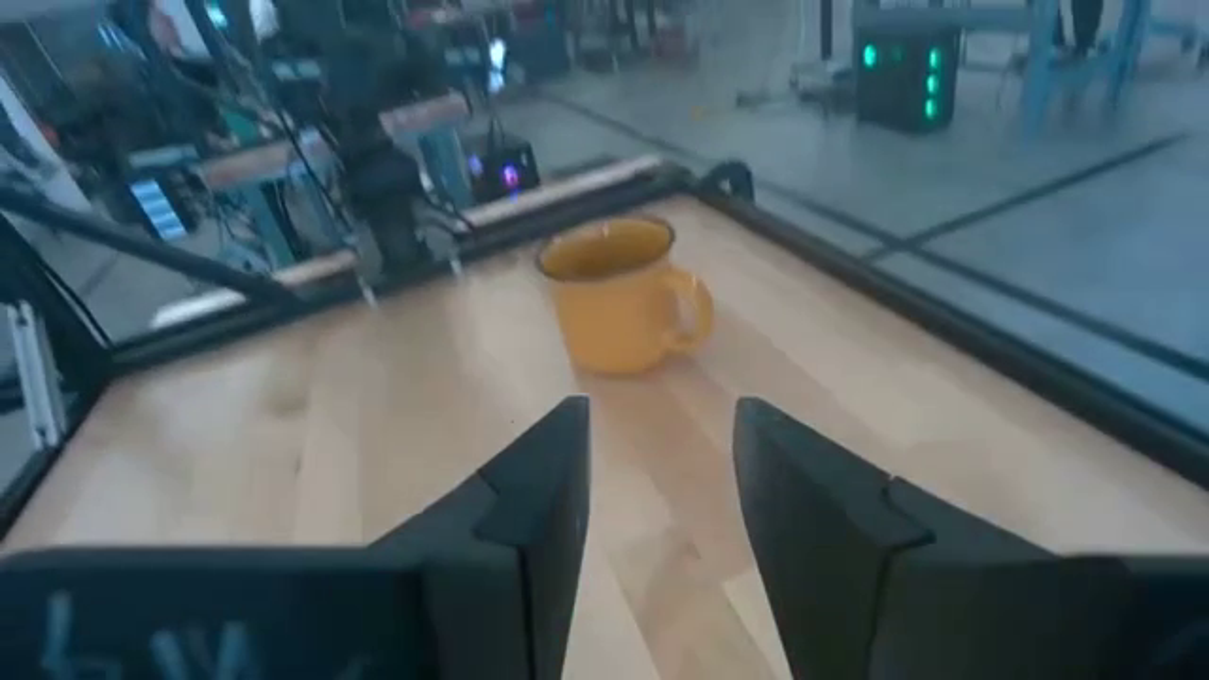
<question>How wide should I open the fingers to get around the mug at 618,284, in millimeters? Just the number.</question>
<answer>104</answer>
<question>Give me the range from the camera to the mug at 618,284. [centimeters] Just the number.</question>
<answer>43.9</answer>
